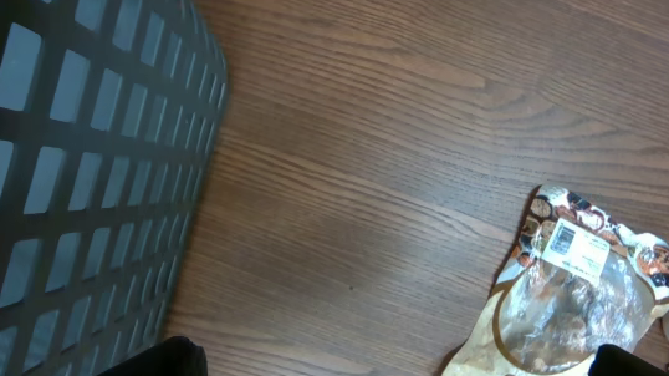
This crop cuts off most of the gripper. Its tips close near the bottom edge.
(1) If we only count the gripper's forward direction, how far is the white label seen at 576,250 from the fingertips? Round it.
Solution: 23 cm.
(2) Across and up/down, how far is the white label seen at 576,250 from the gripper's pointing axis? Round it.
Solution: 16 cm to the right / 11 cm down.
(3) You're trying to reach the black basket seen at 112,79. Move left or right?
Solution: Left.
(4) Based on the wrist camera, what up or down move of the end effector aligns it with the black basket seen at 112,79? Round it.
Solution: 5 cm up.
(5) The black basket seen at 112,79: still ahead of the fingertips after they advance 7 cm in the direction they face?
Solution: Yes.
